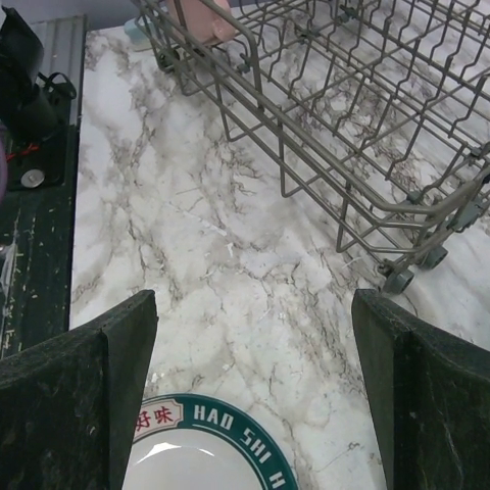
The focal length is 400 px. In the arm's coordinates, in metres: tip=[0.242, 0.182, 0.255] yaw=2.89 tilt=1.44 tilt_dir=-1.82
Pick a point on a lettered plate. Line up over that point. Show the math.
Lettered plate: pixel (195, 443)
Going straight down, the gripper lands at: (272, 413)
Gap right in the image ~ -0.064 m
Gap up in the image ~ -0.024 m
Image right, in the arm's axes = (cos(yaw), sin(yaw)) = (cos(2.89), sin(2.89)) = (-0.969, 0.249)
Image up, in the arm's axes = (-sin(yaw), cos(yaw)) = (-0.249, -0.969)
Move = gap right * image right + gap up * image up = -0.064 * (-0.969, 0.249) + (-0.024) * (-0.249, -0.969) = (0.068, 0.007) m
Target = tip + move = (0.242, 0.182) + (0.068, 0.007) = (0.310, 0.189) m
Length of the move = sqrt(0.068**2 + 0.007**2) = 0.068 m
Lined up before the move (within 0.02 m)? 0.068 >= 0.02, so no
